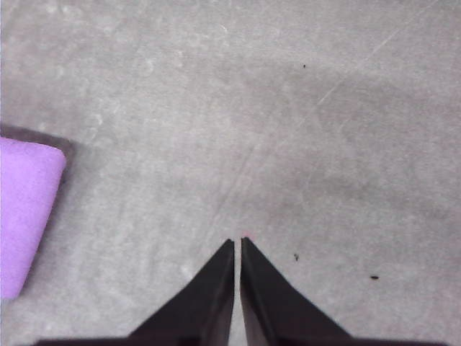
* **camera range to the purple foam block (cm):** 24.9
